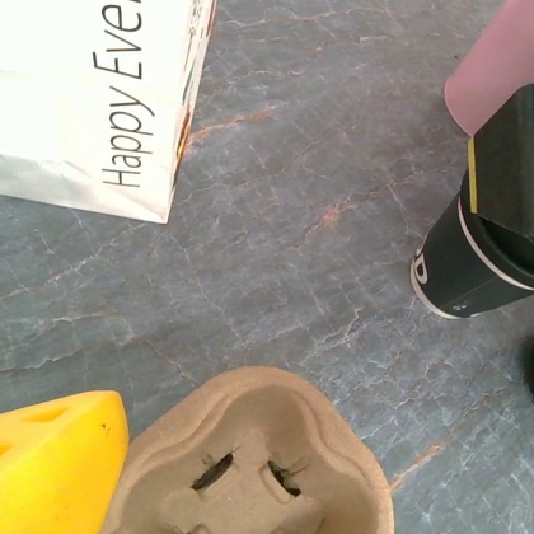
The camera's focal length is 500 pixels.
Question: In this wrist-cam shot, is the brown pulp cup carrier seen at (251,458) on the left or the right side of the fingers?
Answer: Pretty sure it's left.

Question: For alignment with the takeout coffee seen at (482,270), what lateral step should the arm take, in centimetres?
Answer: Estimate: 7.8 centimetres to the right.

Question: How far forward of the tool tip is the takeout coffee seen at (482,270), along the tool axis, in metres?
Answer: Around 0.170 metres to go.

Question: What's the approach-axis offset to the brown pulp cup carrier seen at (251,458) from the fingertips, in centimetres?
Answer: Approximately 9.9 centimetres.

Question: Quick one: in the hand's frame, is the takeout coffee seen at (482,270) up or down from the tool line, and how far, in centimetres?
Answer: Go 6.8 centimetres down.

